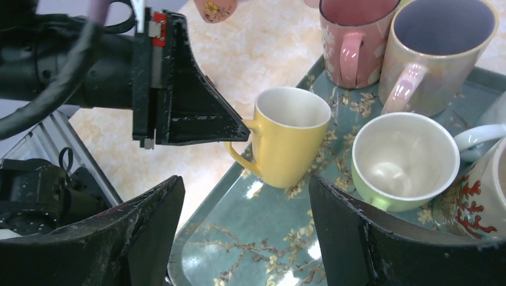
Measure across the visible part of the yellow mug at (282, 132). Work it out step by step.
Actual size ≈ 11.3 cm
Edge pixels: (254, 173), (311, 93)
Apparent size = √((311 − 254)² + (173 − 93)²) = 98 px
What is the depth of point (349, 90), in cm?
37.3
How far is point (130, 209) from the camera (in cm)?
9.2
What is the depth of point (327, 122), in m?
0.253
